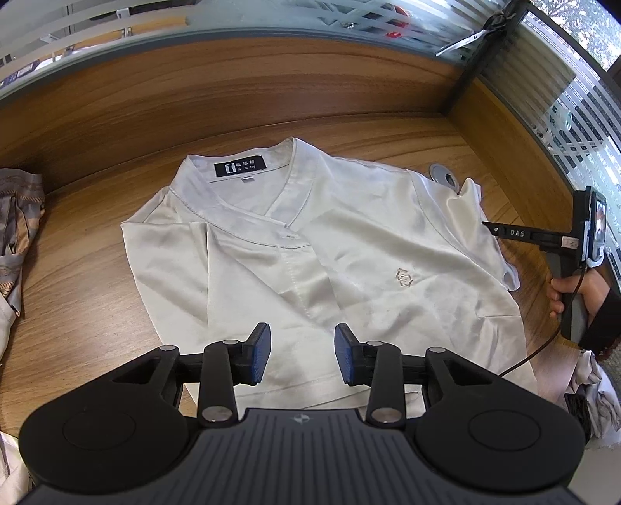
Quick one: depth of point (399, 367)?
8.5 centimetres.
distance from camera to point (112, 266)?
21.9 centimetres.
Is point (117, 342) set back farther from the camera than point (212, 104)? (Y/N)
N.
